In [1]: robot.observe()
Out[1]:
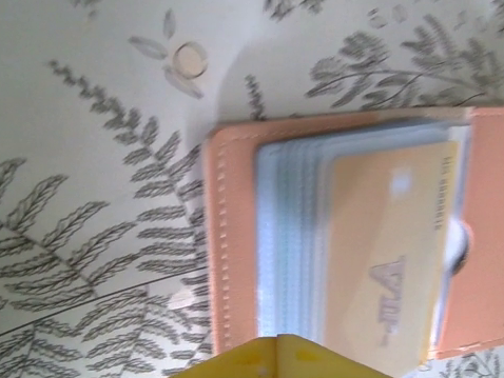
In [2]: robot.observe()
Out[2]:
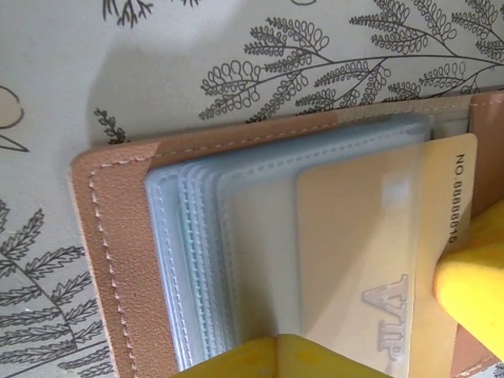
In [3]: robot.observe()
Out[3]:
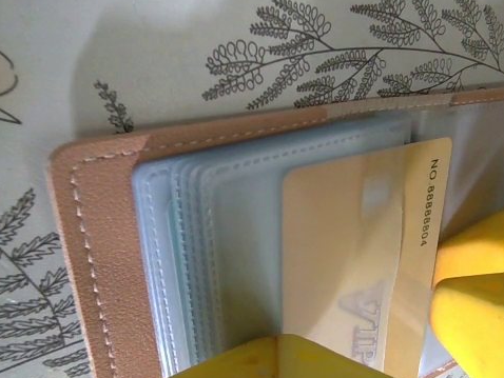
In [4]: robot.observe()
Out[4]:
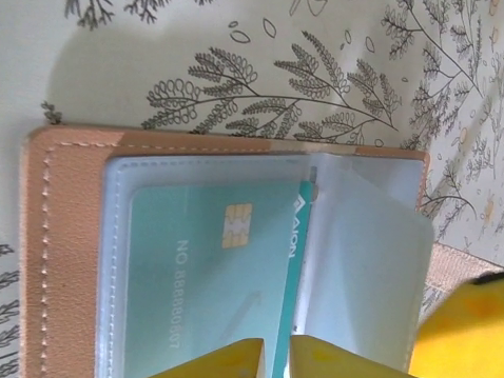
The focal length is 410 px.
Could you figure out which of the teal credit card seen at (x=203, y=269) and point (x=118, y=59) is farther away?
the teal credit card seen at (x=203, y=269)

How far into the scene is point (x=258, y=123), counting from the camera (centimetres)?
11.2 centimeters

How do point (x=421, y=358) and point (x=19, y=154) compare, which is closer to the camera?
point (x=19, y=154)

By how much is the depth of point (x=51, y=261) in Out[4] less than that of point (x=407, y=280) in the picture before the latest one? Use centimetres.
3.3 centimeters

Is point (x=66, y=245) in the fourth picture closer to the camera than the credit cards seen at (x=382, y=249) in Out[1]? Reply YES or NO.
YES

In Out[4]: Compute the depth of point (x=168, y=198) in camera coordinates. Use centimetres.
9.3 centimeters

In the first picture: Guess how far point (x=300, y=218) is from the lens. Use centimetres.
9.8 centimeters

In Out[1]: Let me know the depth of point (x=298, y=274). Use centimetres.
10.2 centimeters

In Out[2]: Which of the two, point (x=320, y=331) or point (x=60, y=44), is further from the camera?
point (x=320, y=331)

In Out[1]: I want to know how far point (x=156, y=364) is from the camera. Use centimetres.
10.6 centimeters

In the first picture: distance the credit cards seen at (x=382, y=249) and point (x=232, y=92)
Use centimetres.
5.7 centimeters

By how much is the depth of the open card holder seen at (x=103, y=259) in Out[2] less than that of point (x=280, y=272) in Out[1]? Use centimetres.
2.6 centimeters

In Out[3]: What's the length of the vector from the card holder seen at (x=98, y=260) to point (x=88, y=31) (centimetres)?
4.0 centimeters

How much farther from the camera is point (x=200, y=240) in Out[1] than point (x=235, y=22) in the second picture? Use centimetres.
2.2 centimeters

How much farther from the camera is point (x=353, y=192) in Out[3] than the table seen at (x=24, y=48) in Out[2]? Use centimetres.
2.5 centimeters

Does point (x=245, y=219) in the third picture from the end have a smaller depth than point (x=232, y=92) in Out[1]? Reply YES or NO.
YES

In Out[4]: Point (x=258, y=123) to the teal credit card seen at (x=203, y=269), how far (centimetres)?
4.1 centimeters

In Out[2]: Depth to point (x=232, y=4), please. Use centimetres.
8.2 centimeters

